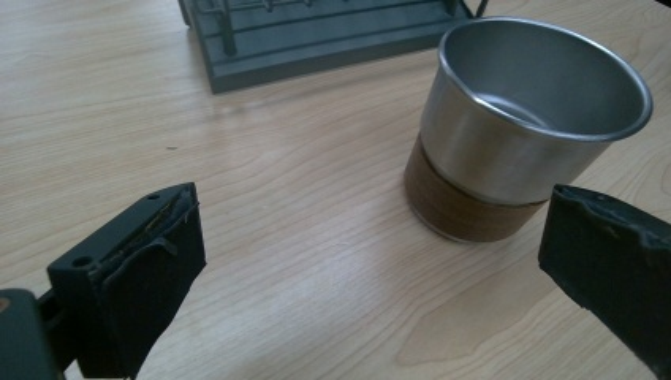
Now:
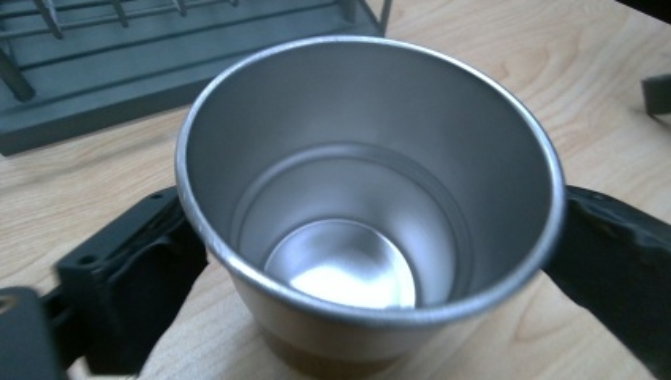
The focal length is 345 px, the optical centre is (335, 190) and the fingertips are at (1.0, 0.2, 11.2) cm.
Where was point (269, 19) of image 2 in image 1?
[386, 10]
